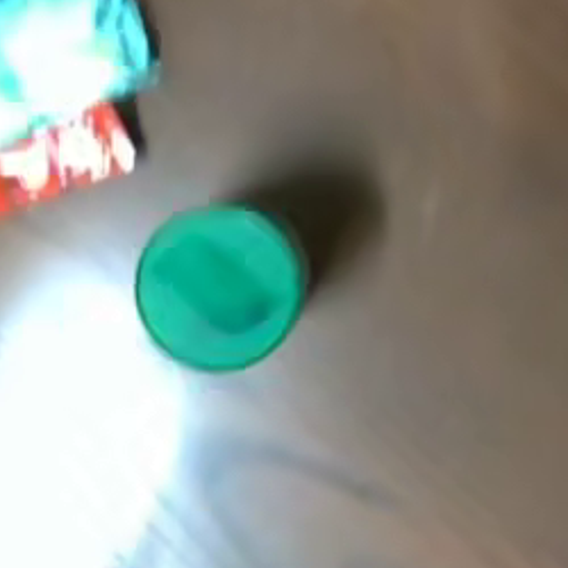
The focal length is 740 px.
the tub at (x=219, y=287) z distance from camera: 29 cm
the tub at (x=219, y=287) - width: 7 cm
